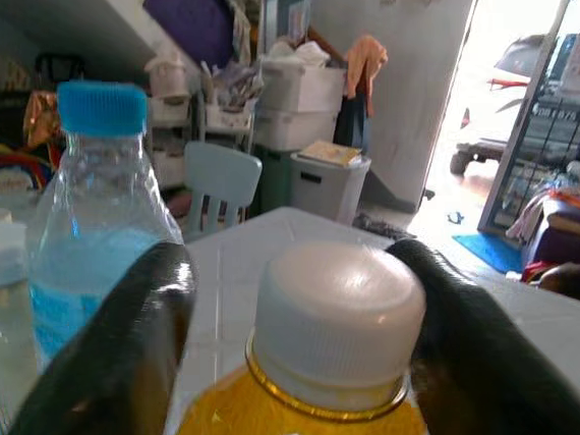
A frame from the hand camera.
Query: Please work out how wide the white cap seen at column 340, row 313 is. Use a full sentence.
Result: A gripper closing on the white cap seen at column 340, row 313 needs an opening of about 2.8 cm.
Query: Can you tell how far the white cap seen at column 340, row 313 is from the camera? Use a full sentence.
Result: From where the picture was taken, the white cap seen at column 340, row 313 is about 6.5 cm away.
